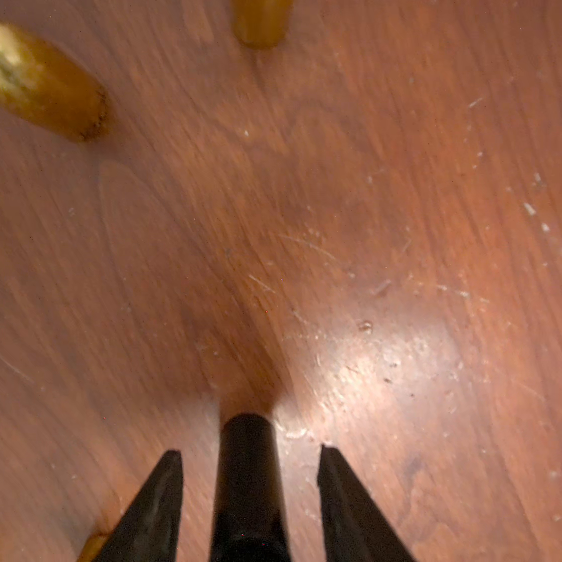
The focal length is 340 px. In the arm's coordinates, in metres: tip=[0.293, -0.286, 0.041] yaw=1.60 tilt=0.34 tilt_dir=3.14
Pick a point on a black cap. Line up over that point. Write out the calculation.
Black cap: at (246, 481)
Where the gripper would land: (254, 428)
Offset right in the image ≈ -0.002 m
Offset up in the image ≈ -0.006 m
Image right, in the arm's axes = (cos(yaw), sin(yaw)) = (cos(1.60), sin(1.60)) = (-0.029, 1.000)
Image up, in the arm's axes = (-sin(yaw), cos(yaw)) = (-1.000, -0.029)
Move = offset right × image right + offset up × image up = -0.002 × (-0.029, 1.000) + (-0.006) × (-1.000, -0.029) = (0.006, -0.002) m
Goal = tip + move = (0.293, -0.286) + (0.006, -0.002) = (0.299, -0.288) m
Length of the move = √(0.006² + (-0.002)²) = 0.006 m
Lined up already (within 0.02 m)? 0.006 < 0.02, so yes
